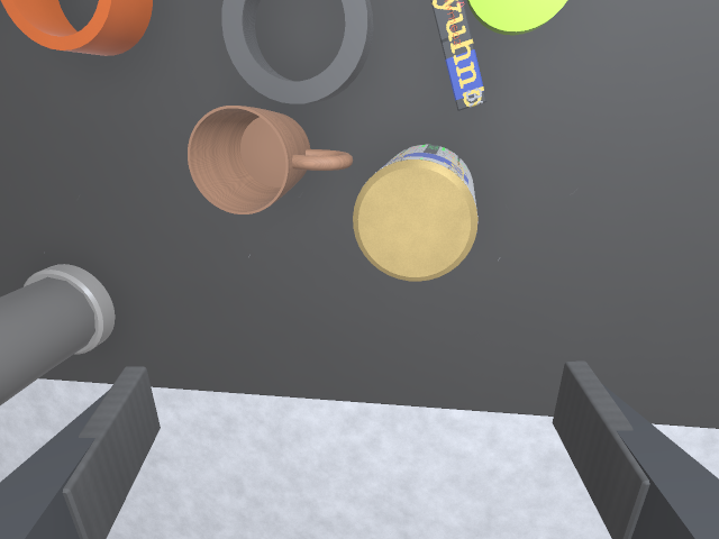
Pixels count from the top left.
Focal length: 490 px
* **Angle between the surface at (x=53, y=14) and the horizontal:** 90°
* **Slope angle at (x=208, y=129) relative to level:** 86°
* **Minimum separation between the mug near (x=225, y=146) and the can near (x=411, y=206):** 0.020 m
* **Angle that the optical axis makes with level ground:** 68°
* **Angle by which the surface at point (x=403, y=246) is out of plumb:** 90°
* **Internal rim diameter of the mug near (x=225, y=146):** 0.070 m
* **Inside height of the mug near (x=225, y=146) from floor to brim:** 0.071 m
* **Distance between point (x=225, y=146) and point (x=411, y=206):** 0.178 m
